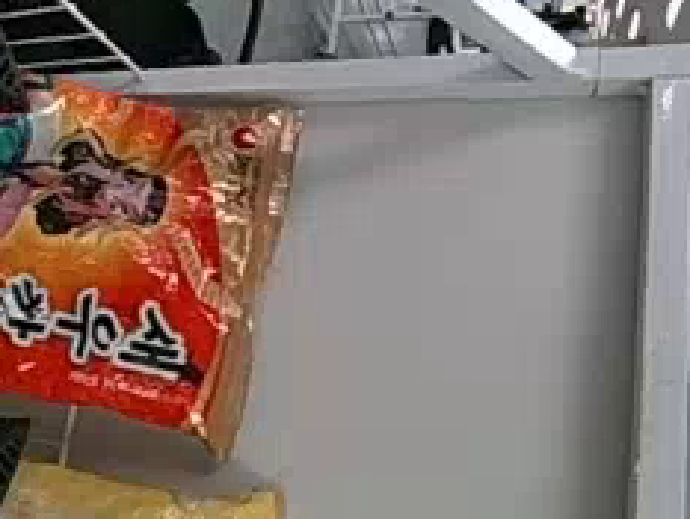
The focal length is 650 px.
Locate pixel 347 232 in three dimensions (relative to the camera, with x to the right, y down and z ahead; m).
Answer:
(0.000, -0.013, 0.309)

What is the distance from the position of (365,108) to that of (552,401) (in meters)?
0.157

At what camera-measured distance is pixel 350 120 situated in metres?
0.320

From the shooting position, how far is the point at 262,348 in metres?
0.306

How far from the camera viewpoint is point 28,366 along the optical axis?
25.7 centimetres

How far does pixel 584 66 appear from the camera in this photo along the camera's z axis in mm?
282

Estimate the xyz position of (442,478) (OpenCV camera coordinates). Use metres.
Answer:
(0.039, 0.091, 0.274)

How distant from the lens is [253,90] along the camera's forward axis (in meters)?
0.317

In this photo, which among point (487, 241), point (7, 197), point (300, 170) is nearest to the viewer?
point (7, 197)

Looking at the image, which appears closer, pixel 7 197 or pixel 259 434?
pixel 7 197

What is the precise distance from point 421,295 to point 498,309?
3.3cm

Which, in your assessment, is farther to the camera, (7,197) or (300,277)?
(300,277)

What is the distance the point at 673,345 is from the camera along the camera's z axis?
25.0cm

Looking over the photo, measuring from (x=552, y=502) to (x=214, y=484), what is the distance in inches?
5.69

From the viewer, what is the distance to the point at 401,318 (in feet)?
0.964

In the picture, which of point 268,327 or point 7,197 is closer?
point 7,197

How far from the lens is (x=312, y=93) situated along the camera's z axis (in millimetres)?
314

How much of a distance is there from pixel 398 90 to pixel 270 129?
0.063 metres

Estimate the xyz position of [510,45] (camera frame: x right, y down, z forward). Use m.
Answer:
(0.063, -0.083, 0.262)

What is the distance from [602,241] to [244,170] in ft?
0.519

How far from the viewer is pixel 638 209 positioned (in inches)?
11.02

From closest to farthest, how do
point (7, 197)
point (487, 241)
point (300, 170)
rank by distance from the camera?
1. point (7, 197)
2. point (487, 241)
3. point (300, 170)
